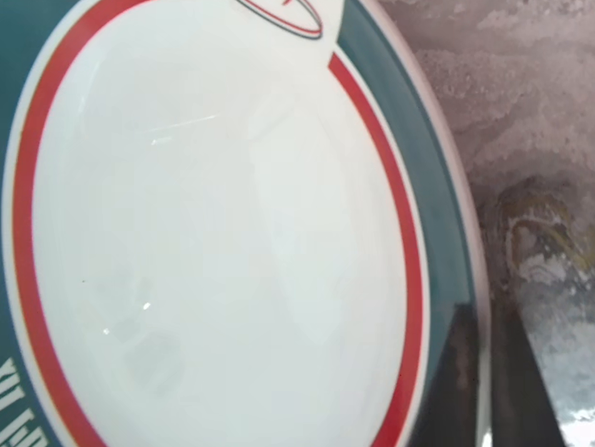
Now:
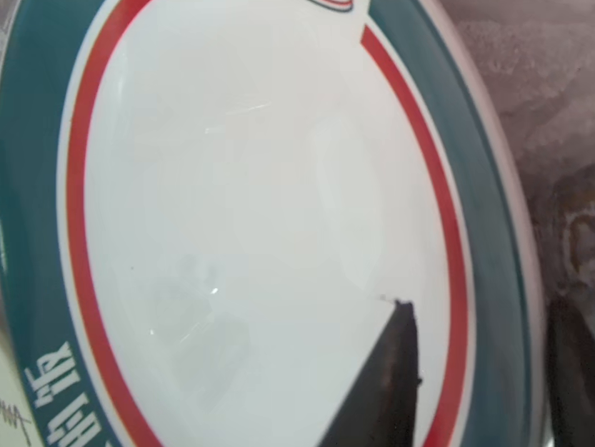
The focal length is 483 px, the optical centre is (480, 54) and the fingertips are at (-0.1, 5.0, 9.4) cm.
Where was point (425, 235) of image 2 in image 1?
[383, 240]
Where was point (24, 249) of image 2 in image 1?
out of view
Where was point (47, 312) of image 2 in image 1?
out of view
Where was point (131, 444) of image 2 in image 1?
out of view
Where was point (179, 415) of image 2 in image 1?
[134, 422]
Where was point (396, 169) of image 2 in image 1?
[358, 183]
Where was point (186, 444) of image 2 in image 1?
out of view
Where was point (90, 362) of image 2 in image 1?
[35, 376]
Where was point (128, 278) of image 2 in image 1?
[79, 291]
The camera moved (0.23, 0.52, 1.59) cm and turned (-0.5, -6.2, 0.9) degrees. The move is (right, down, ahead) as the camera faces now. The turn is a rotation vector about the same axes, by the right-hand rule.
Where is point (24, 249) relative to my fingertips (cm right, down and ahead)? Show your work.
In image 1: out of view, so can't triangulate
Estimated depth ≈ 16.2 cm
Right of the camera ≈ -15.4 cm
Down from the camera ≈ 6.1 cm
From the fingertips = (right, down, depth) - fingertips = (-15.4, 6.1, 16.2) - (-0.1, 5.0, 9.4) = (-15.3, 1.1, 6.8) cm
Between the fingers? no
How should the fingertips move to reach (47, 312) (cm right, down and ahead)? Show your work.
In image 1: out of view, so can't triangulate
Estimated depth ≈ 16.2 cm
Right of the camera ≈ -14.6 cm
Down from the camera ≈ 8.1 cm
From the fingertips = (right, down, depth) - fingertips = (-14.6, 8.1, 16.2) - (-0.1, 5.0, 9.4) = (-14.5, 3.1, 6.8) cm
Between the fingers? no
